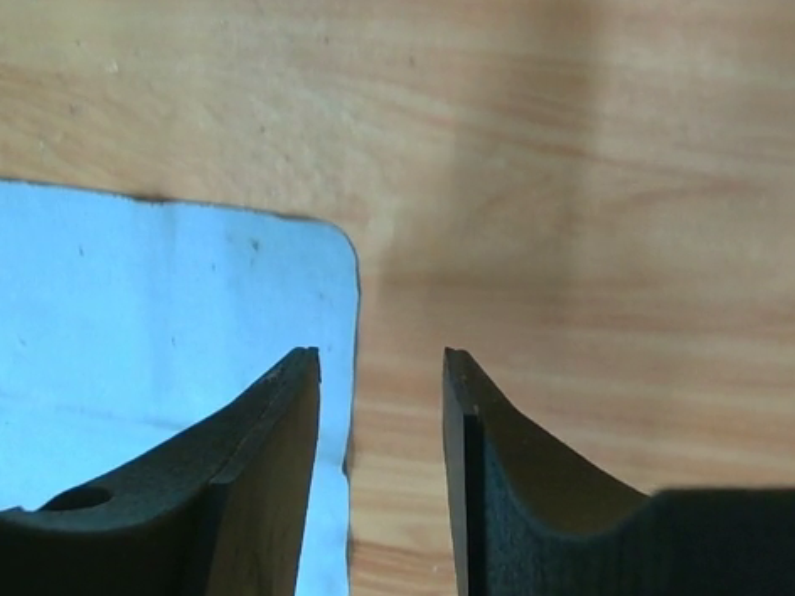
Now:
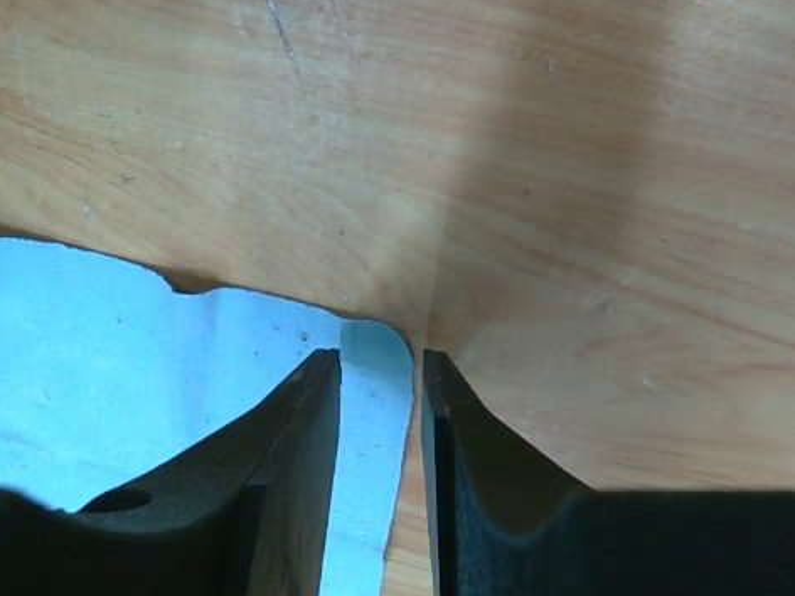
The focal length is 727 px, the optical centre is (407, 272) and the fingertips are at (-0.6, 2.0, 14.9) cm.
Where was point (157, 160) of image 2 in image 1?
[98, 87]
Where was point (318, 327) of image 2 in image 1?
[266, 233]
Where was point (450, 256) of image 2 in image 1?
[358, 136]
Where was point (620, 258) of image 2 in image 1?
[505, 113]
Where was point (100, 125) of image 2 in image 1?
[46, 62]
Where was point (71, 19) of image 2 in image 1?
out of view
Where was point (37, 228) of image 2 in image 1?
[0, 170]
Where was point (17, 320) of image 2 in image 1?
out of view
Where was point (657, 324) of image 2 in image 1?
[544, 170]
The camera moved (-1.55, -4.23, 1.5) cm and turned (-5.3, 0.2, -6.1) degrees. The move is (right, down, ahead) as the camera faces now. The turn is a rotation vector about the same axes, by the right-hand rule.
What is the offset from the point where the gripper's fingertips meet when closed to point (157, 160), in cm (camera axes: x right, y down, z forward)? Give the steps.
Match in image 1: (98, 87)
Lens distortion: small
Without the rotation = (98, 87) rotated by (5.3, -0.2, 6.1) degrees = (111, -20)
Parallax in y = -20 - 160 = -180 px
Pixels from centre = -20 - 272 = -292 px
Depth = (focal length * move down - pixels from centre * move ahead) / parallax = (727 * (-4.23) - (-292) * 1.5) / (-180) = (-3075.21 - (-438)) / (-180) = -2637.21 / (-180) = 14.7 cm
Right of the camera = (x - centre x) * depth / focal length = (157 - 407) * 14.7 / 727 = -5.1 cm
Down from the camera = (y - centre y) * depth / focal length = (160 - 272) * 14.7 / 727 = -2.3 cm
From the fingertips = (right, down, depth) - fingertips = (-5.1, -2.3, 14.7) - (-0.6, 2.0, 14.9) = (-4.5, -4.3, -0.2) cm
Would closing now pinch that exact spot? no
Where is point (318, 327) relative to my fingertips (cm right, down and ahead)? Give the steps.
Match in image 1: (266, 233)
Lens distortion: small
Without the rotation = (266, 233) rotated by (5.3, -0.2, 6.1) degrees = (271, 150)
Parallax in y = 150 - 327 = -177 px
Pixels from centre = 150 - 272 = -122 px
Depth = (focal length * move down - pixels from centre * move ahead) / parallax = (727 * (-4.23) - (-122) * 1.5) / (-177) = (-3075.21 - (-183)) / (-177) = -2892.21 / (-177) = 16.3 cm
Right of the camera = (x - centre x) * depth / focal length = (318 - 407) * 16.3 / 727 = -2.0 cm
Down from the camera = (y - centre y) * depth / focal length = (327 - 272) * 16.3 / 727 = 1.2 cm
From the fingertips = (right, down, depth) - fingertips = (-2.0, 1.2, 16.3) - (-0.6, 2.0, 14.9) = (-1.4, -0.8, 1.4) cm
Would closing now pinch that exact spot? no
